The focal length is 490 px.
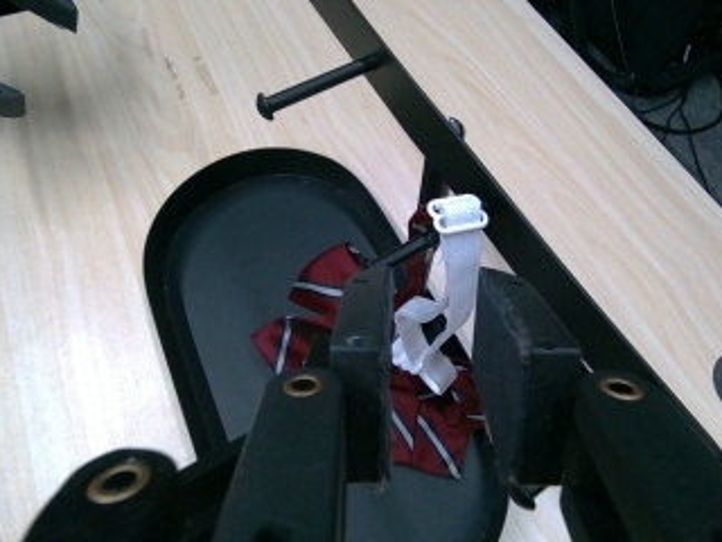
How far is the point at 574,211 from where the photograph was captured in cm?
36.3

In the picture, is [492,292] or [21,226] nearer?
[492,292]

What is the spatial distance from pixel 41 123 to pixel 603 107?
0.46 meters

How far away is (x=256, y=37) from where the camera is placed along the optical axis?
17.59 inches

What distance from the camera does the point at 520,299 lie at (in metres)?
0.09

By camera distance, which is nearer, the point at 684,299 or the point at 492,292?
the point at 492,292

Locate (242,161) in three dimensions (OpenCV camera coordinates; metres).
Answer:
(-0.083, -0.077, 0.350)

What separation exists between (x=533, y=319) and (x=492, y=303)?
0.01 m

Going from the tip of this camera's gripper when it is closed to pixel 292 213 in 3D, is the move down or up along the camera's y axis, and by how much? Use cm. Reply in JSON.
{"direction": "up", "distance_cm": 4.8}

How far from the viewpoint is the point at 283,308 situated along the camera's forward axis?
325 mm

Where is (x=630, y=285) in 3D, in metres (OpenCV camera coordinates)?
(0.190, 0.010, 0.335)

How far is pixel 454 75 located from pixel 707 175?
1134 mm

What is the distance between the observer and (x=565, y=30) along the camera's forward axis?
135.3 cm

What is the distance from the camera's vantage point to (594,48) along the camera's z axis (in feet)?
4.42

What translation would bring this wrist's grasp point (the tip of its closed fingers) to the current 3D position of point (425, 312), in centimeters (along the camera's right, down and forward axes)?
(0.8, 0.8, 5.8)

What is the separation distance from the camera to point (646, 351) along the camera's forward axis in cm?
31.3

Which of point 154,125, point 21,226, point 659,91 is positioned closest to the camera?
point 21,226

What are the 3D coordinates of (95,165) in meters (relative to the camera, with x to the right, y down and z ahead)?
(-0.201, -0.080, 0.382)

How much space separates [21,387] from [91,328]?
0.163 ft

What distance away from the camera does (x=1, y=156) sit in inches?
15.15

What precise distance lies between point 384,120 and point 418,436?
0.25 m

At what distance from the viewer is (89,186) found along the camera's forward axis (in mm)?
373

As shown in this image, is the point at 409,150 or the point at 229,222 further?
the point at 409,150

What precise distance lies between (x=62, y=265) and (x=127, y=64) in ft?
0.64

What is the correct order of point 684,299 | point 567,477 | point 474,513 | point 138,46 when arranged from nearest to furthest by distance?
1. point 567,477
2. point 474,513
3. point 684,299
4. point 138,46

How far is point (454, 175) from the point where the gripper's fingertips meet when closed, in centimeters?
5.6

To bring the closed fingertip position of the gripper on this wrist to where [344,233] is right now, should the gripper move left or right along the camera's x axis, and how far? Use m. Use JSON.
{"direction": "left", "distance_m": 0.026}
